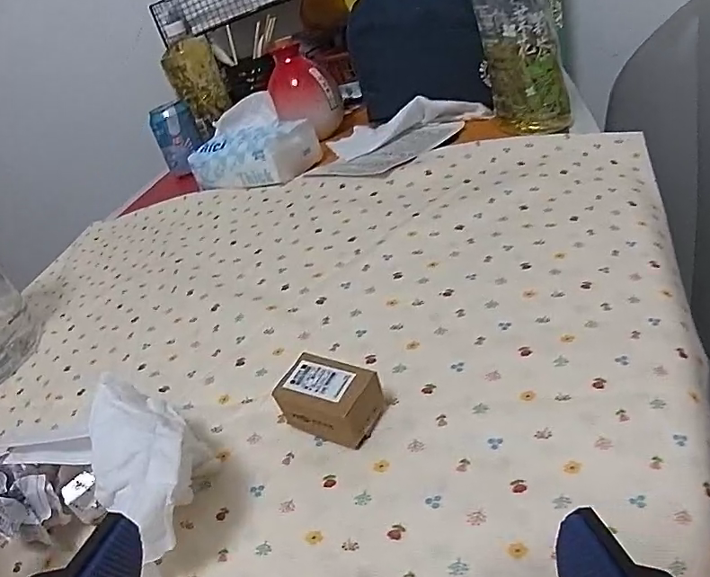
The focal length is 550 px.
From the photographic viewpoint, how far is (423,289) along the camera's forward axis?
14.39 inches

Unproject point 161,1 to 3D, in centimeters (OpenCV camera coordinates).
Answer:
(-33.8, -52.5, 85.2)

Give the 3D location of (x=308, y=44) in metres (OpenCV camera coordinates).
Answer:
(-0.079, -0.434, 0.909)

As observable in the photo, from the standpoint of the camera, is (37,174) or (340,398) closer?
(340,398)

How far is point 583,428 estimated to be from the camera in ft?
0.771

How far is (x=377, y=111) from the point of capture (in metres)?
0.683

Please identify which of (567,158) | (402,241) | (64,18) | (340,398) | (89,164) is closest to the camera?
(340,398)

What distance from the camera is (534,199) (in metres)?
0.430

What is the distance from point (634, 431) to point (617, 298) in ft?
0.342

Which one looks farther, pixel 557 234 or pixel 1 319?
pixel 1 319

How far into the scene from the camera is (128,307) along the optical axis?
1.549 ft

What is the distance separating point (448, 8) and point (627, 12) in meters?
0.446

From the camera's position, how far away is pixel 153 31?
3.350ft

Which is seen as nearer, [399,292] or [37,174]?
[399,292]

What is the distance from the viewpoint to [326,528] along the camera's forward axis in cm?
22.7

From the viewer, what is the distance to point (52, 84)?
114.3 cm

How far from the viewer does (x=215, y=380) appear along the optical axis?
1.118ft

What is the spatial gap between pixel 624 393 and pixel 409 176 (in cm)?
33.4

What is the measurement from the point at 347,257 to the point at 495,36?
11.74 inches

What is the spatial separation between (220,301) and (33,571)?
0.244m

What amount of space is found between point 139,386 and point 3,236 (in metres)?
1.509

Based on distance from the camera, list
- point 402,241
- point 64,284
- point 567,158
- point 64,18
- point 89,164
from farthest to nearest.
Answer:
1. point 89,164
2. point 64,18
3. point 64,284
4. point 567,158
5. point 402,241

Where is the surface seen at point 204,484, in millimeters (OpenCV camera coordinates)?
(-79, 101, 268)
